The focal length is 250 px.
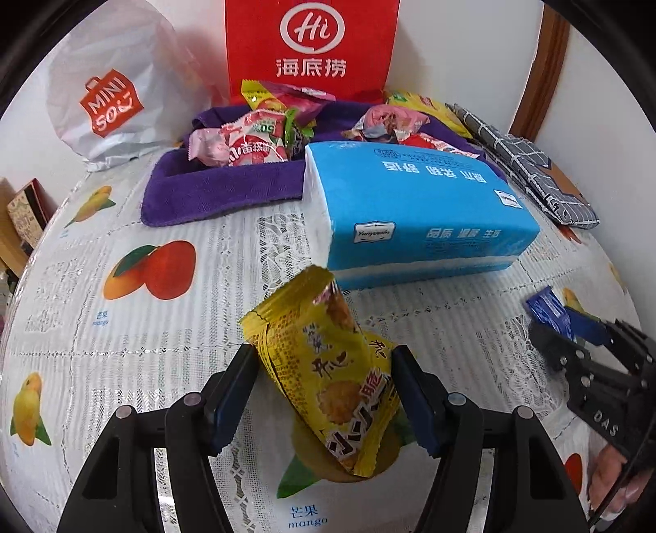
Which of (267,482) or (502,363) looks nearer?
(267,482)

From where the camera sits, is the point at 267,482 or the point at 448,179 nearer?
the point at 267,482

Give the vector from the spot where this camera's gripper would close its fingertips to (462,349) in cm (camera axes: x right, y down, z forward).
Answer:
(8.4, 0.4, 0.1)

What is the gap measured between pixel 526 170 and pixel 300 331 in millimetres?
393

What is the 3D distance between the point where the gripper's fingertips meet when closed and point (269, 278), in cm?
5.6

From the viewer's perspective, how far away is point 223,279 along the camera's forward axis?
0.149 metres

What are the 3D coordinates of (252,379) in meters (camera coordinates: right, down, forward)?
(-0.031, 0.041, 0.101)

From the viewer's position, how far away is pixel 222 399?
0.244ft

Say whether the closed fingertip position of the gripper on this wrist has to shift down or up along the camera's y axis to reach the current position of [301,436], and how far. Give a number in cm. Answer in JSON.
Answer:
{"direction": "down", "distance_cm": 3.4}

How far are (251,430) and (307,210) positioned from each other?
5.29 inches

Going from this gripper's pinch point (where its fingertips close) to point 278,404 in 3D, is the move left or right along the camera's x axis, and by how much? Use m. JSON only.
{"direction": "left", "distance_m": 0.021}

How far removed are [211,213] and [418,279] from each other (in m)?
0.156

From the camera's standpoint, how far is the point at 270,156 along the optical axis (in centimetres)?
18.2

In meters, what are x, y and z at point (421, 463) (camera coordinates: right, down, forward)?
(0.046, 0.084, 0.091)

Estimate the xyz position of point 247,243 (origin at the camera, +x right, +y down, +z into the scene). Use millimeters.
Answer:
(-53, -29, 168)

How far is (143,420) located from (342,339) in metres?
0.080

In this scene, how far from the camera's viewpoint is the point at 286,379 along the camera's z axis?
0.091 meters

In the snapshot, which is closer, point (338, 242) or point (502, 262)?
point (338, 242)

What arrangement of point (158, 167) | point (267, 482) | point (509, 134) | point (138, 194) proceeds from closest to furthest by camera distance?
point (267, 482)
point (158, 167)
point (138, 194)
point (509, 134)

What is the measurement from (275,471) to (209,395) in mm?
48

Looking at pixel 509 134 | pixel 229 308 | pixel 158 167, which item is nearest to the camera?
pixel 229 308

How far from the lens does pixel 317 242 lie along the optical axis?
0.451ft

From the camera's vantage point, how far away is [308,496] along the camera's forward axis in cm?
8.0

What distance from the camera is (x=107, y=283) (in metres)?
0.139

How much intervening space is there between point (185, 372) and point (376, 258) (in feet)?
0.379

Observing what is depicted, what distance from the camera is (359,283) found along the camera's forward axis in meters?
0.143

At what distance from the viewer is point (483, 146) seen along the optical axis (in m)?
0.337
